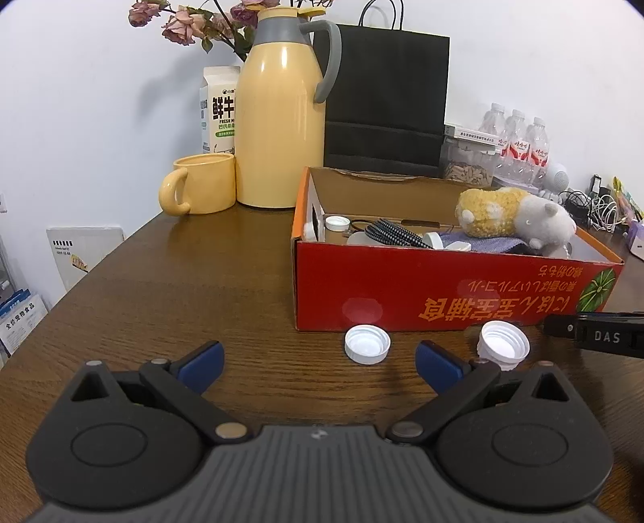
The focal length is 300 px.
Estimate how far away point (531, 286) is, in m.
0.190
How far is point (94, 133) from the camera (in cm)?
61.0
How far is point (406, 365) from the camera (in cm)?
18.5
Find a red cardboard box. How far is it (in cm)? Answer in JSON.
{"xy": [442, 293], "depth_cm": 19.1}
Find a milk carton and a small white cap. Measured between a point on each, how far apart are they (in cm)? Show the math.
Milk carton: pixel (219, 108), depth ≈ 43.4 cm
Small white cap: pixel (367, 344), depth ≈ 18.9 cm
Difference across the image ≈ 37.5 cm
Depth difference = 43.4 − 18.9 = 24.5 cm
Straight-line distance = √(difference across the image² + depth difference²) = √(37.5² + 24.5²) = 44.8 cm
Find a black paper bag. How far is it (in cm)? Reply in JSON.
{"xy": [386, 92], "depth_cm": 46.9}
